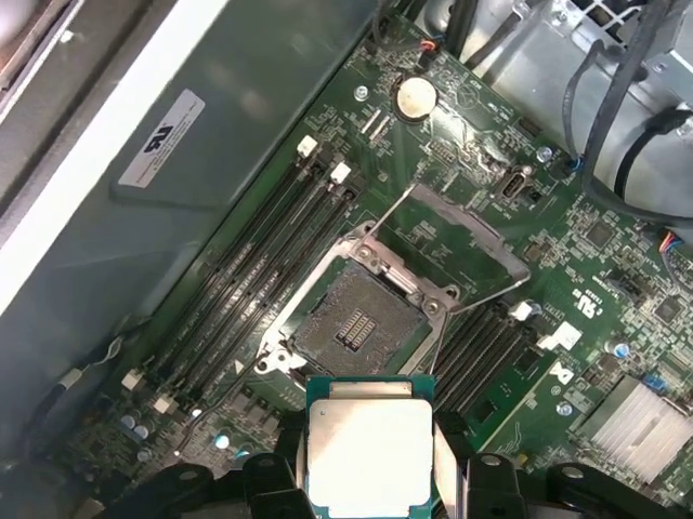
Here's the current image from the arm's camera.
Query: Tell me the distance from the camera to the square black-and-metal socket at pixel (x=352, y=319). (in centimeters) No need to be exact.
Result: Roughly 23 cm from the viewpoint.
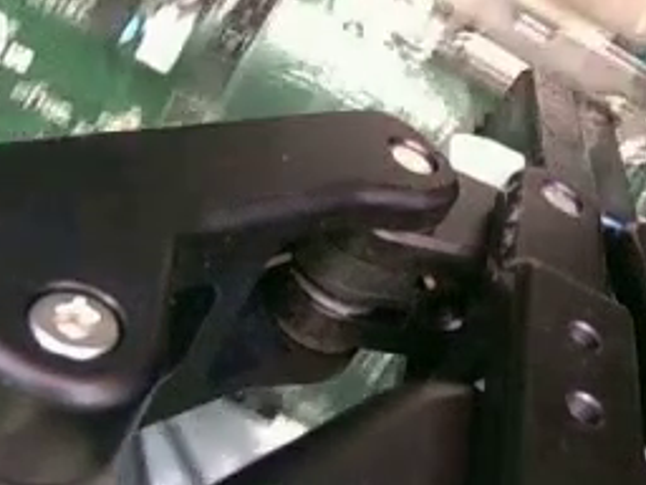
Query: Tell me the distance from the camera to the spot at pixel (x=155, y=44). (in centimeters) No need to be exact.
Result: Roughly 19 cm from the viewpoint.
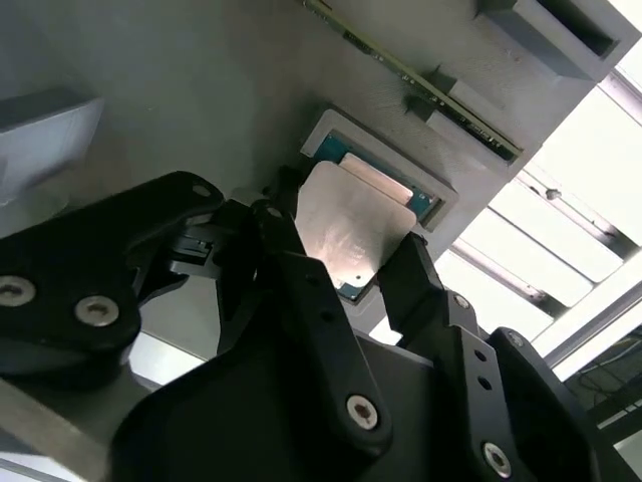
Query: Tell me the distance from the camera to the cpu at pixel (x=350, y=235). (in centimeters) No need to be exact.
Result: Roughly 14 cm from the viewpoint.
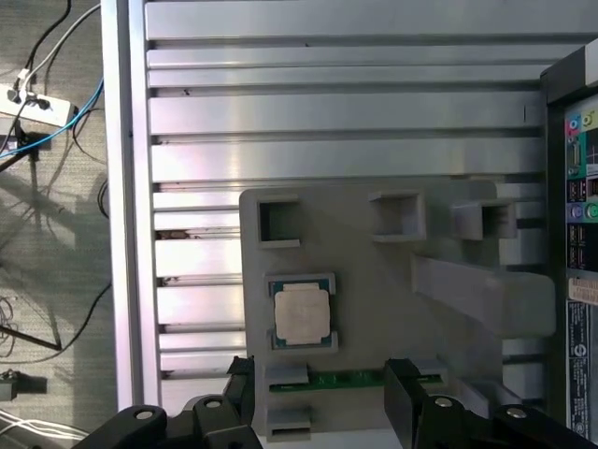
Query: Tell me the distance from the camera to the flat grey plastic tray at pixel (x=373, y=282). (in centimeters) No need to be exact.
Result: Roughly 31 cm from the viewpoint.
